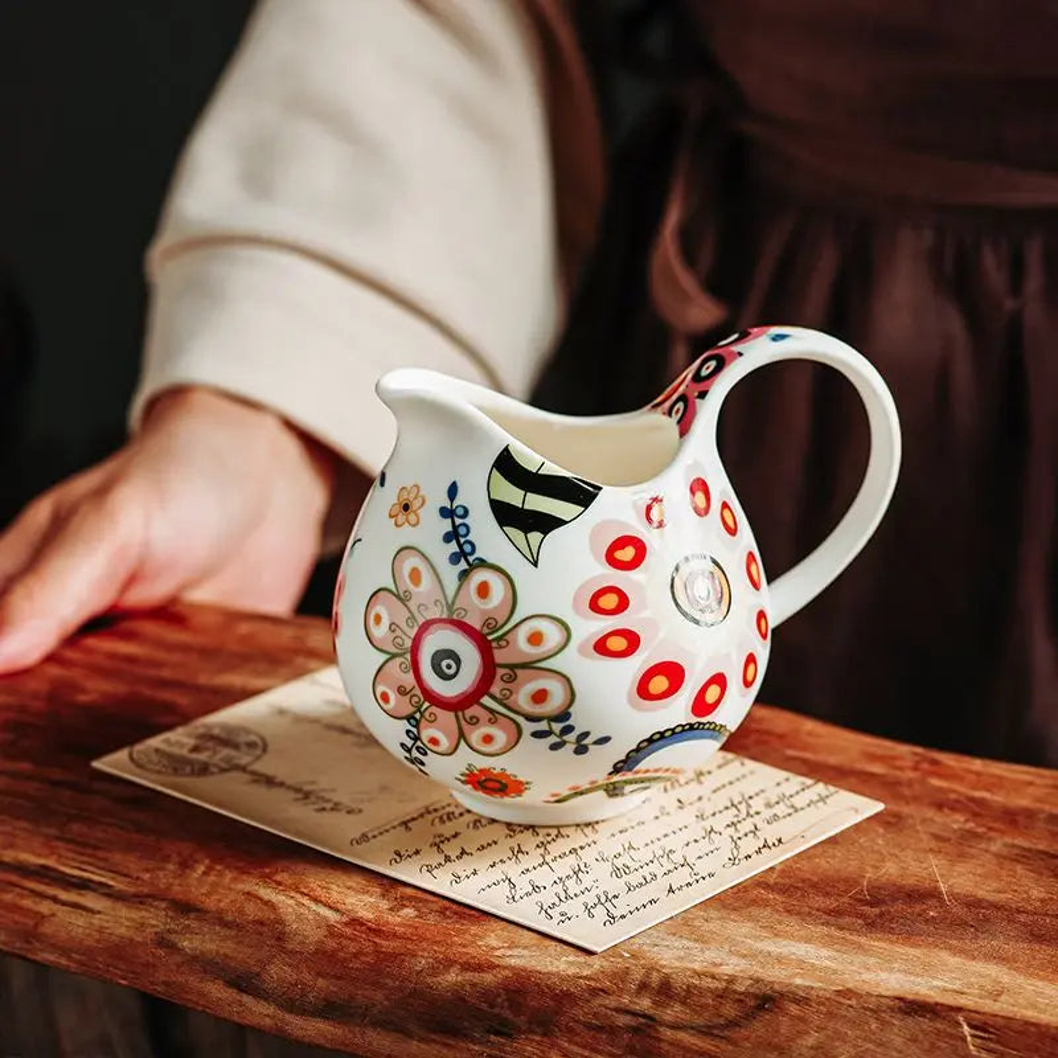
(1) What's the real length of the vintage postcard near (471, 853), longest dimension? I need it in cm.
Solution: 15.8 cm
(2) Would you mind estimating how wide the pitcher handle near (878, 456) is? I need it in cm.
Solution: 3.9 cm
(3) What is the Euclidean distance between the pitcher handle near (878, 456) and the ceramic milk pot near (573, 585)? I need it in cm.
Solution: 7.9 cm
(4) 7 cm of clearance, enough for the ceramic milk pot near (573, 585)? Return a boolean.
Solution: false
